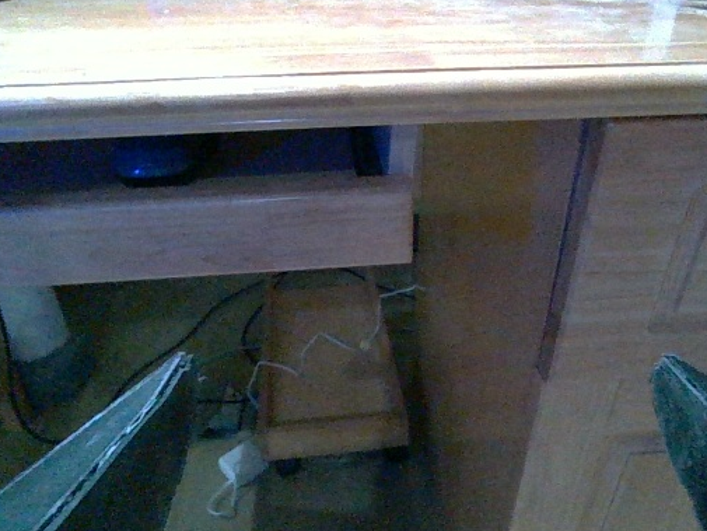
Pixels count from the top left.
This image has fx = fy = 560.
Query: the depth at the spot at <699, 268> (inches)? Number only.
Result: 13.4
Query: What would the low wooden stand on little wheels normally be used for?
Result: Holding a computer tower
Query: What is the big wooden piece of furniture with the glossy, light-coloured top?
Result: Desk
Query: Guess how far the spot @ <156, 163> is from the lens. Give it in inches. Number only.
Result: 11.4
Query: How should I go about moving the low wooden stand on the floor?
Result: Clear the loose cables off and away from it first, then roll it out slowly on its wheels.
